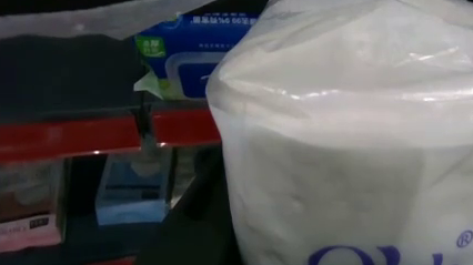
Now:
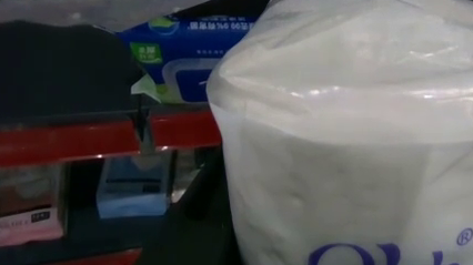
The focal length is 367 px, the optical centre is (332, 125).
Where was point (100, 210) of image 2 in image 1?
[99, 216]
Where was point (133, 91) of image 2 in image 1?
[136, 88]
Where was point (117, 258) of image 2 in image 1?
out of view
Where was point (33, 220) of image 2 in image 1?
[32, 226]
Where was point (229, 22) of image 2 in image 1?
[230, 17]
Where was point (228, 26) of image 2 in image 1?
[229, 20]
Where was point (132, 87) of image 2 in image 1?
[135, 84]
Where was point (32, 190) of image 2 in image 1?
[31, 196]
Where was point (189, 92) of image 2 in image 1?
[191, 88]
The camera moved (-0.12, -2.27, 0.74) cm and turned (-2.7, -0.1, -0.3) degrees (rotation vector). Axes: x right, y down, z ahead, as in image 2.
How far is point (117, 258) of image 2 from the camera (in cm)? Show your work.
Same point in image 1: out of view, so can't triangulate
Depth by eye ≈ 66.7 cm
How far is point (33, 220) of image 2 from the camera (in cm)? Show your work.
Same point in image 1: (32, 226)
Lens distortion: small
Corrected for the turn = (32, 226) rotated by (2.7, 0.1, 0.3) degrees = (36, 206)
Disparity in y = 206 − 220 = -14 px
Pixels from centre = 206 − 125 = 81 px
Depth = (focal length × move down − pixels from centre × move ahead) ÷ disparity = (367 × (-2.27) − 81 × 0.74) ÷ (-14) = (-833.09 − 59.94) ÷ (-14) = -893.03 ÷ (-14) = 63.8 cm
